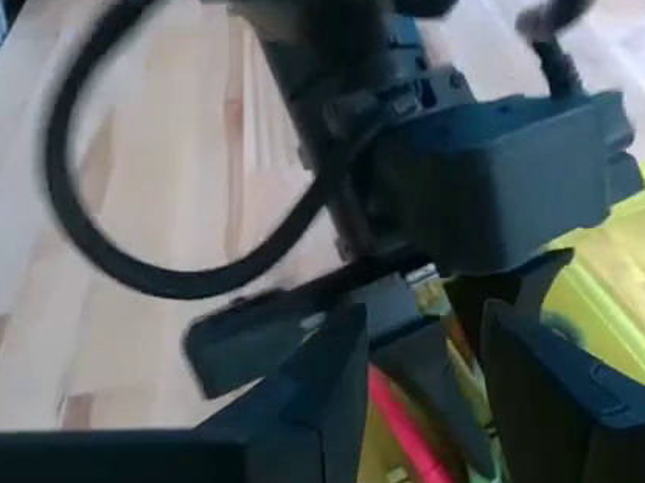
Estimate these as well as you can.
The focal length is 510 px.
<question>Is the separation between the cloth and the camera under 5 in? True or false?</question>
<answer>I can't find the cloth in this picture.</answer>
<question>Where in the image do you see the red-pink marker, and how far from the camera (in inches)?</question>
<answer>(x=403, y=440), 8.8 in</answer>
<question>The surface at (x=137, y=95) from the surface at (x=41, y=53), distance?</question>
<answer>About 5.1 in.</answer>
